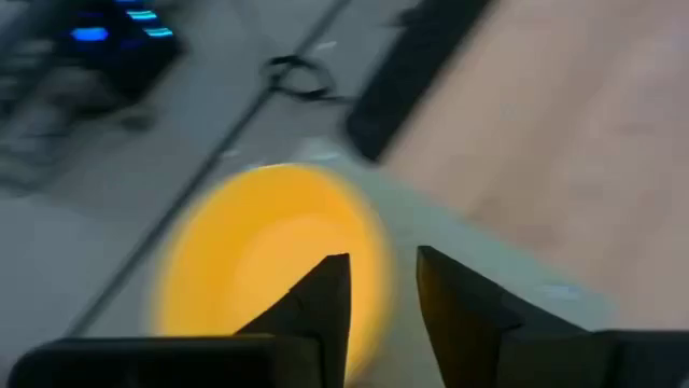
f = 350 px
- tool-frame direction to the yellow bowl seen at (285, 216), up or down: down
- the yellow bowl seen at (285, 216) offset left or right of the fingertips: left: 4.7 cm
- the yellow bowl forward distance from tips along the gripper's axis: 9.5 cm
